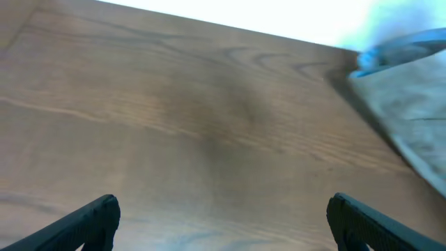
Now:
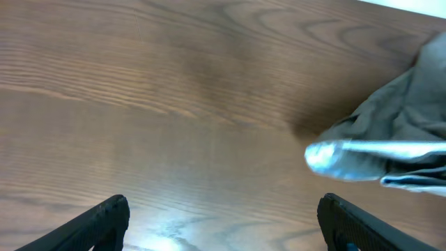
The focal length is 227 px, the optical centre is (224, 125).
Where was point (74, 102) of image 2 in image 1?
[99, 122]
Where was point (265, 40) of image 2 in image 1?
[265, 77]
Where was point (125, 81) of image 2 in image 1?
[144, 106]
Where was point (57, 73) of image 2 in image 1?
[87, 98]
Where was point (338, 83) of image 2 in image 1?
[330, 113]
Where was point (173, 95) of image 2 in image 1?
[184, 119]
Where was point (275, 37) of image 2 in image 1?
[273, 75]
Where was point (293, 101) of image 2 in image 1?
[291, 128]
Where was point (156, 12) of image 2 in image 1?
[174, 54]
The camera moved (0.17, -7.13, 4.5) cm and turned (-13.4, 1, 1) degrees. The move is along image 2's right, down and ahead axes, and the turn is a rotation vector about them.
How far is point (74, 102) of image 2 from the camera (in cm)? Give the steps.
Same point in image 1: (99, 122)
Lens distortion: small
Corrected for the turn = (99, 122) rotated by (13.4, -1, -1) degrees = (89, 70)
Parallax in y = 70 - 102 = -32 px
Pixels from centre = 70 - 125 = -55 px
Depth = (focal length × move down - pixels from centre × move ahead) / parallax = (227 × (-7.13) - (-55) × 4.5) / (-32) = (-1618.51 - (-247.5)) / (-32) = -1371.01 / (-32) = 42.8 cm
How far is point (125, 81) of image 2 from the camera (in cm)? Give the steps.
Same point in image 1: (144, 106)
Lens distortion: small
Corrected for the turn = (144, 106) rotated by (13.4, -1, -1) degrees = (135, 52)
Parallax in y = 52 - 81 = -29 px
Pixels from centre = 52 - 125 = -73 px
Depth = (focal length × move down - pixels from centre × move ahead) / parallax = (227 × (-7.13) - (-73) × 4.5) / (-29) = (-1618.51 - (-328.5)) / (-29) = -1290.01 / (-29) = 44.5 cm
